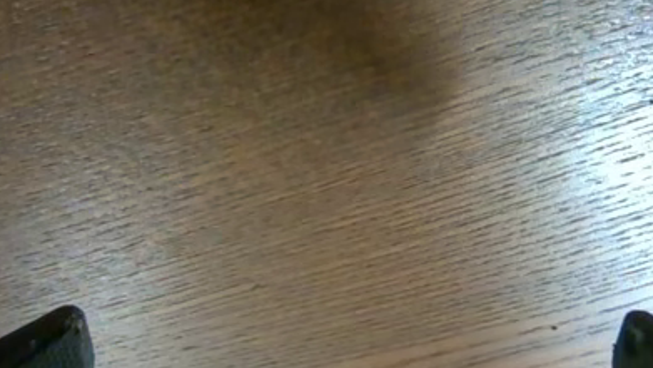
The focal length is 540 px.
How distant is the spot at pixel (186,342) from the spot at pixel (182,357) (inches)?
=> around 0.3 inches
Please report the distance between the lens and the spot at pixel (186,342). (in inches)
=> around 6.4 inches
From the spot at pixel (618,367), how far is the spot at pixel (463,214) (inches)?
=> around 1.9 inches
how far away is the spot at pixel (149,134) from the camera in this shot
(in inches)
=> around 4.7 inches
What is the distance between the camera and the spot at pixel (182,357) (inches)?
=> around 6.5 inches
